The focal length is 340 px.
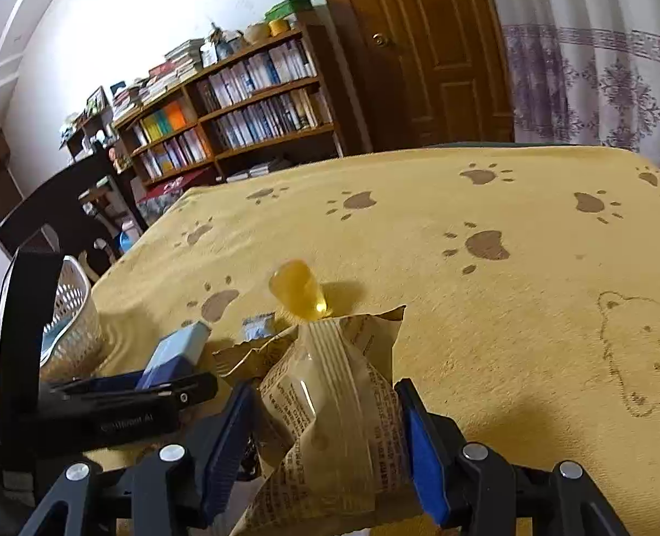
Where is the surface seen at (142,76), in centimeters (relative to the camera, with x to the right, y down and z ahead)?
(-122.1, -131.0, 172.8)

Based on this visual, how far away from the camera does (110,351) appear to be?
0.966 ft

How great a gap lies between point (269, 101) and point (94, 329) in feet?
5.326

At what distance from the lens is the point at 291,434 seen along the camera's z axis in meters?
0.095

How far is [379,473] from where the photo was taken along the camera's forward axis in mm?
81

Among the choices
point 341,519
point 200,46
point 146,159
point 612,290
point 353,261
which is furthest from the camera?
point 146,159

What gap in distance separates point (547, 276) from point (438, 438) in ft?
0.647

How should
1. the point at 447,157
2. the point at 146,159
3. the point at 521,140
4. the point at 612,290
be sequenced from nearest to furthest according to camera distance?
the point at 612,290, the point at 447,157, the point at 521,140, the point at 146,159

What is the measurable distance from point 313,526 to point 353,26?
181.1 cm

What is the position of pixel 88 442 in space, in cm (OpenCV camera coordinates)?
(-10.7, 7.4, 10.5)

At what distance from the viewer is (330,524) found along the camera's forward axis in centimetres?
7.9

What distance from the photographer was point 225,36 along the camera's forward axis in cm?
142.2

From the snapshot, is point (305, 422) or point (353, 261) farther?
point (353, 261)

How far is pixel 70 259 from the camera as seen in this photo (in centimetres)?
32.1

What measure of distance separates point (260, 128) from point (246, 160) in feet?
0.951

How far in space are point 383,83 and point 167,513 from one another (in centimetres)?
179.2

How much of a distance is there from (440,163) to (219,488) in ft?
1.404

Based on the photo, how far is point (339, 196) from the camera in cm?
40.9

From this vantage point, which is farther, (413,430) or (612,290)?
(612,290)

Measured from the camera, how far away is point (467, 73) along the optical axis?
4.332ft

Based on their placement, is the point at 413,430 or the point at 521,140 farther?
the point at 521,140

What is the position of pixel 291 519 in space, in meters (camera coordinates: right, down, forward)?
(-0.011, 0.071, 0.076)

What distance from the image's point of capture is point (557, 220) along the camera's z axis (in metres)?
0.260
